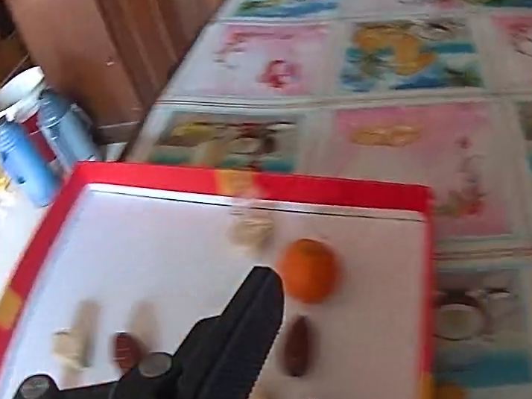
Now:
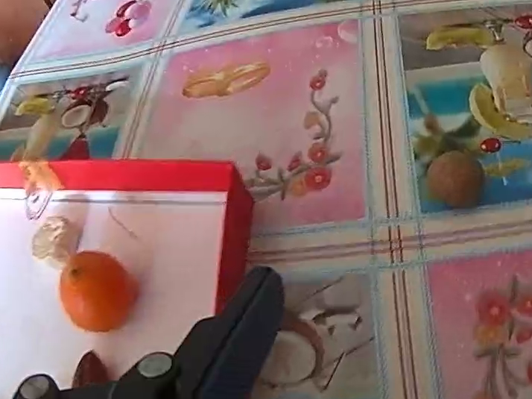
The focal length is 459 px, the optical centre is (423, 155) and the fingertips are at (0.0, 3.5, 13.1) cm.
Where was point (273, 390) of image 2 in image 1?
[449, 342]
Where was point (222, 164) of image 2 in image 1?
[422, 188]
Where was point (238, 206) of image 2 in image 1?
[428, 220]
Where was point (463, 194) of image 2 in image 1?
out of view
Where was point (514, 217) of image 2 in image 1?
out of view
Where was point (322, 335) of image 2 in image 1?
[486, 306]
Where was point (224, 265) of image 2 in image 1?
[425, 258]
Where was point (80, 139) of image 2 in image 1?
[252, 163]
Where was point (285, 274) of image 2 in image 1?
[457, 267]
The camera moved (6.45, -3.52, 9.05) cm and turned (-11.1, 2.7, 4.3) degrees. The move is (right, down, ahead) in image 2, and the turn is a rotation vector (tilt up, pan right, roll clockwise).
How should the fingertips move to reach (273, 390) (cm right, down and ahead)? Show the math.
Same point in image 1: (449, 342)
Lens distortion: too large to triangulate
Depth by eye ≈ 14.6 cm
Right of the camera ≈ -5.5 cm
Down from the camera ≈ 8.6 cm
Offset = (right, down, depth) - fingertips = (-5.5, 8.6, 14.6) - (0.0, 3.5, 13.1) = (-5.5, 5.1, 1.5) cm
Is that point where the fingertips would close? no
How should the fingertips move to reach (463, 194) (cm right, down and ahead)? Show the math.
Same point in image 1: out of view, so can't triangulate
Depth by eye ≈ 17.6 cm
Right of the camera = (x - centre x) * depth / focal length = (463 - 423) * 17.6 / 459 = 1.5 cm
Down from the camera = (y - centre y) * depth / focal length = (194 - 155) * 17.6 / 459 = 1.5 cm
Offset = (right, down, depth) - fingertips = (1.5, 1.5, 17.6) - (0.0, 3.5, 13.1) = (1.5, -2.0, 4.5) cm
Is that point where the fingertips would close? no
